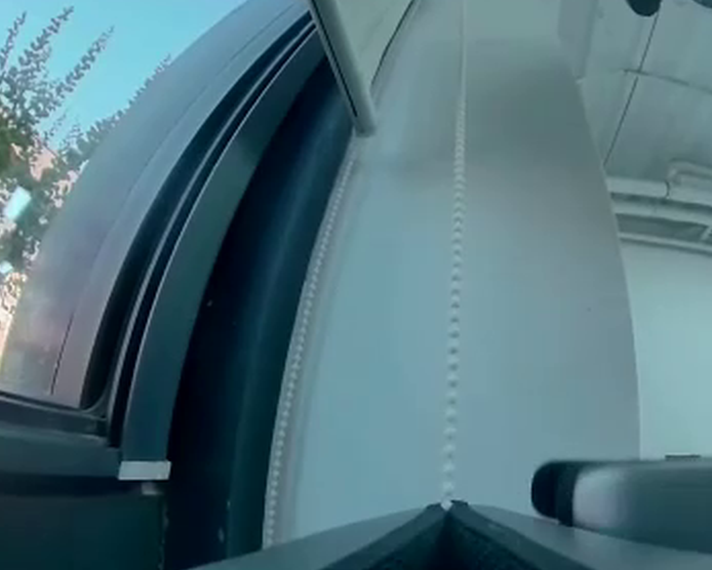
The wall at <534, 269> is how far from the surface at <286, 501>? 9 in
The surface at <198, 177> is how far from the surface at <358, 148>? 6 in
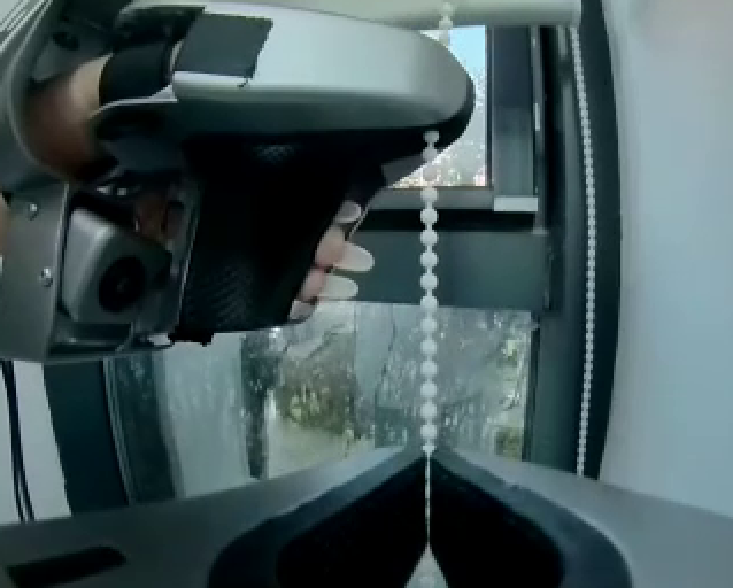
The surface at <453, 481> is how far from the surface at <272, 127>? 4 in
The surface at <559, 17> is how far from the surface at <247, 118>? 4 in
